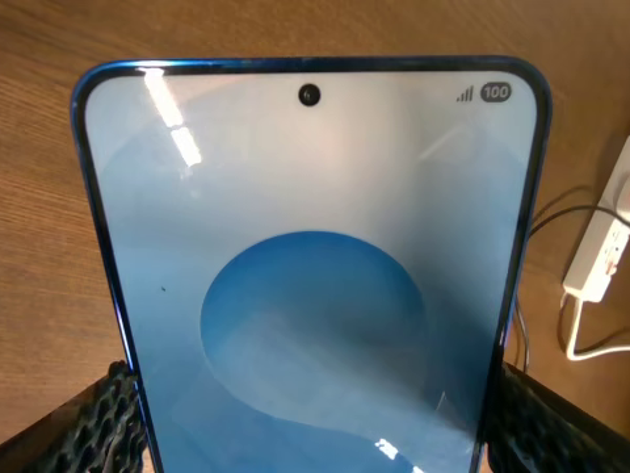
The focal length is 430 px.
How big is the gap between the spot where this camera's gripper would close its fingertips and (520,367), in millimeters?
489

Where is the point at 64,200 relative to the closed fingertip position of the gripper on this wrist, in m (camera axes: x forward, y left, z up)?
(0.139, 0.138, 0.054)

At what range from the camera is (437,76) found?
67mm

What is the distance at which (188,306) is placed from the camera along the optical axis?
83 mm

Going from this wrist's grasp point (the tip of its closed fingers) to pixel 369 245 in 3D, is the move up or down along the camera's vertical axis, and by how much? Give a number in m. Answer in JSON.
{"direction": "up", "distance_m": 0.032}

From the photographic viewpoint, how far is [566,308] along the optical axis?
524 millimetres

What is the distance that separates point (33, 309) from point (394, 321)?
0.233 metres

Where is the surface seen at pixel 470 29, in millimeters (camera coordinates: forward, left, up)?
(350, -129, 171)

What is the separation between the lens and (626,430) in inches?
28.36

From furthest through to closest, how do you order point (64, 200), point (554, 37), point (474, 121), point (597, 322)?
point (597, 322) > point (554, 37) > point (64, 200) > point (474, 121)

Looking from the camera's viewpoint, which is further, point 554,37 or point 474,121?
point 554,37

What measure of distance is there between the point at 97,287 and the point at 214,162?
8.45 inches

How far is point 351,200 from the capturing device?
0.076m

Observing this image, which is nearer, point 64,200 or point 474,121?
point 474,121

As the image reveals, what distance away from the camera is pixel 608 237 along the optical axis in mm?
490

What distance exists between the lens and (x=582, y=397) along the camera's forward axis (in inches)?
23.78

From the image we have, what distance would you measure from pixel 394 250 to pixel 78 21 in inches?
8.92

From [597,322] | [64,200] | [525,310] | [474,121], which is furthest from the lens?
[597,322]

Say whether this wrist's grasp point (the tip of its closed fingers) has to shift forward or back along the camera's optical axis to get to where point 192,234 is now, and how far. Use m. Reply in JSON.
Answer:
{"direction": "back", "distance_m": 0.017}

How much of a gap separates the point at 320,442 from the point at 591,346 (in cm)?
62.9

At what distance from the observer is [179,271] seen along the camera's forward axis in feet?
0.263

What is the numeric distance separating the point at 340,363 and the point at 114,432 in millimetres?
45

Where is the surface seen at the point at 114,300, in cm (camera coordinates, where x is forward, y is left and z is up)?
(8.2, 3.9, -1.2)

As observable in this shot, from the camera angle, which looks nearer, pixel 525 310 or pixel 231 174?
pixel 231 174

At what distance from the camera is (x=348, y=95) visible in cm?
7.0

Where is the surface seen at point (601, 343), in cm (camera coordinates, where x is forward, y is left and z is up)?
(59.6, -40.8, -15.2)

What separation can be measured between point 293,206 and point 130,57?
208 mm
